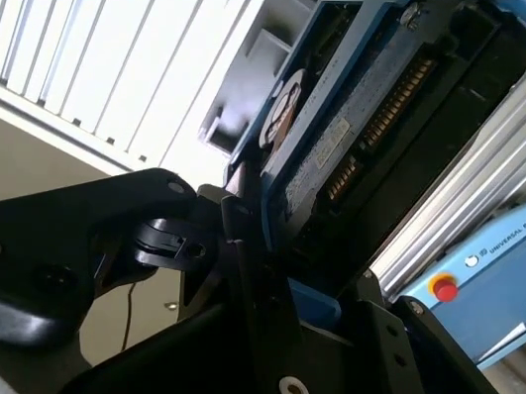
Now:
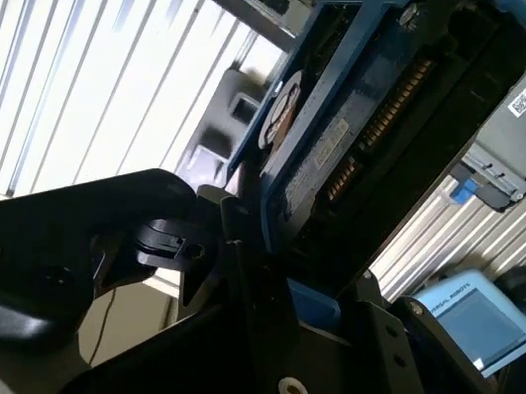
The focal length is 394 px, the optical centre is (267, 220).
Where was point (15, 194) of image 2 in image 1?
[43, 107]
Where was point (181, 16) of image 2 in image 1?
out of view
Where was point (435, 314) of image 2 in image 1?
[504, 248]
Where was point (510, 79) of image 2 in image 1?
on the gripper
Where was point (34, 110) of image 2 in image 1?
[69, 0]
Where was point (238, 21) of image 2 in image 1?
out of view
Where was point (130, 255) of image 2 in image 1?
on the gripper
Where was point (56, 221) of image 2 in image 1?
on the gripper
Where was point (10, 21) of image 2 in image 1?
out of view
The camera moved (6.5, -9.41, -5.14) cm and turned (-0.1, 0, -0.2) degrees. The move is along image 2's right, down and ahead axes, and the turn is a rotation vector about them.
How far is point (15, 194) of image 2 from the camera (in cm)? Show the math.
Match in image 1: (43, 107)
Lens distortion: small
Corrected for the turn = (43, 107) rotated by (0.1, 0, 0.2) degrees = (43, 105)
Shift in y = 105 - 194 = -89 px
Pixels from centre = 105 - 220 = -115 px
Depth = (focal length * move down - pixels from centre * move ahead) / shift = (394 * (-9.41) - (-115) * (-5.14)) / (-89) = (-3707.54 - 591.1) / (-89) = -4298.64 / (-89) = 48.3 cm
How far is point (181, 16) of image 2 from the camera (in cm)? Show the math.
Match in image 1: out of view, so can't triangulate
Estimated depth ≈ 38.7 cm
